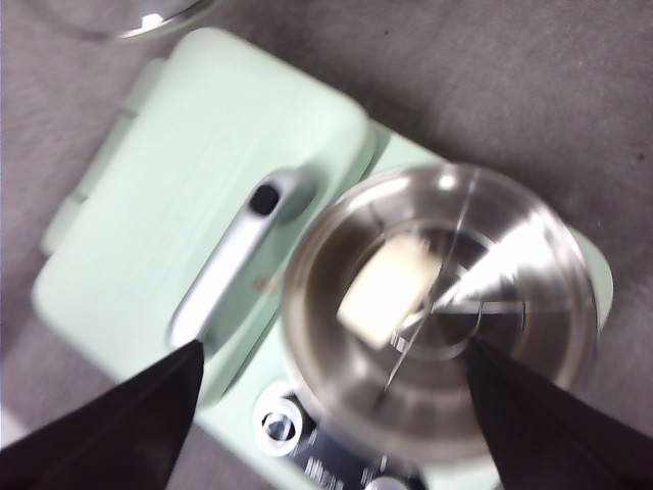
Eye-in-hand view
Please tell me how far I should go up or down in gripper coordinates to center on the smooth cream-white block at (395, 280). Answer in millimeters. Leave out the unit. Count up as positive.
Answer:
-35
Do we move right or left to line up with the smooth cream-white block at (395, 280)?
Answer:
right
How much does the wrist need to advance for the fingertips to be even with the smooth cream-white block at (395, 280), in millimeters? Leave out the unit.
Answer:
118
